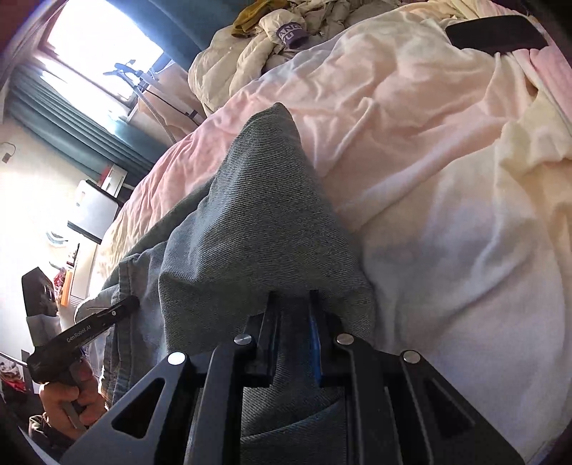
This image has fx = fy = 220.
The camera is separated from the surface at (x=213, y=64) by 61 cm.
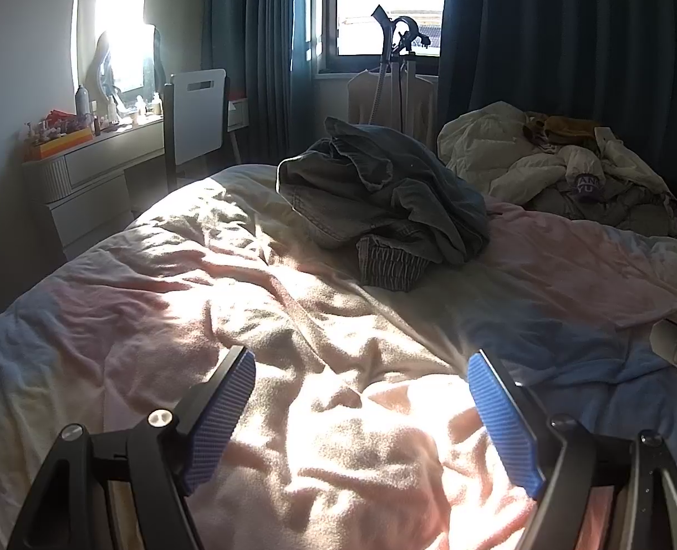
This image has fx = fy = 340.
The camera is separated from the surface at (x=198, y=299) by 35 cm.
